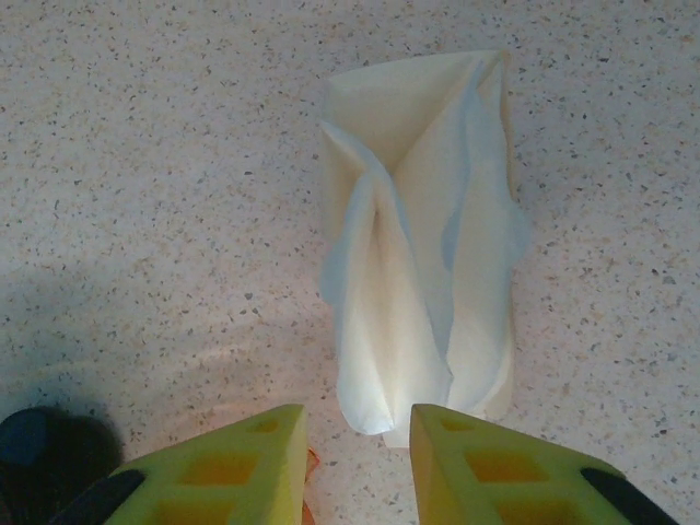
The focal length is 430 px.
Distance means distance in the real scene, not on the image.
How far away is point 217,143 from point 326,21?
9.6 cm

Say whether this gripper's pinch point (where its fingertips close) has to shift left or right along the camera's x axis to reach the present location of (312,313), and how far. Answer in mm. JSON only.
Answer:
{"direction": "left", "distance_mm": 22}

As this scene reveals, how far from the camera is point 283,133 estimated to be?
243 mm

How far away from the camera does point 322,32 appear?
249 mm

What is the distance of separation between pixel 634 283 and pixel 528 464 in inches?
6.84

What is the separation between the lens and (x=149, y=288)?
242 mm

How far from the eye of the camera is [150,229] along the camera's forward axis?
24.7 centimetres

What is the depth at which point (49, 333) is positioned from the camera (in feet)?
0.811

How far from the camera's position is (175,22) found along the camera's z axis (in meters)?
0.266

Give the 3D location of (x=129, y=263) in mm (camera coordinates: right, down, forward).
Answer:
(-128, -2, 246)

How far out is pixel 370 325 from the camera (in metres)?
0.128

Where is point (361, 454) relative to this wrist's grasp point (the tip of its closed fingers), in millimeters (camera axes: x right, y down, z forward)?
(3, 58, 117)

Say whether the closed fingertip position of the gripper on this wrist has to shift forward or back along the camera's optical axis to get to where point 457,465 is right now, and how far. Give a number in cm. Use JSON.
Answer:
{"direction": "back", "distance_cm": 2.8}

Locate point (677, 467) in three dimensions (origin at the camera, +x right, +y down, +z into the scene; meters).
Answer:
(0.145, 0.089, 0.188)

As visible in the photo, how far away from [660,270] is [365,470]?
6.73 inches

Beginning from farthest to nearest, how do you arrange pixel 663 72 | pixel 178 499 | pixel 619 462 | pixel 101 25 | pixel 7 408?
pixel 101 25, pixel 7 408, pixel 663 72, pixel 619 462, pixel 178 499

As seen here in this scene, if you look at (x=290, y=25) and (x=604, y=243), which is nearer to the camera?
(x=604, y=243)

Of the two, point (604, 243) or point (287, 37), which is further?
point (287, 37)

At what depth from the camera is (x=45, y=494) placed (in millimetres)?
206

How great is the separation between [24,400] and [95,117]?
174 mm

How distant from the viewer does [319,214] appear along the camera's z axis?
0.231m

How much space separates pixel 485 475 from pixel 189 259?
20.7cm

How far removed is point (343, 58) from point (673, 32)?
0.562ft

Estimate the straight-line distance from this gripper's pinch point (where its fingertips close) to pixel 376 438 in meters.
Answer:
0.127

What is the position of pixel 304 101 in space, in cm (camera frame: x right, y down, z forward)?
(-2.7, -9.5, 24.4)

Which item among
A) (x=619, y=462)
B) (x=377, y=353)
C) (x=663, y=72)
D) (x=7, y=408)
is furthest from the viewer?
(x=7, y=408)

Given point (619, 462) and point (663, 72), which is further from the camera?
point (663, 72)
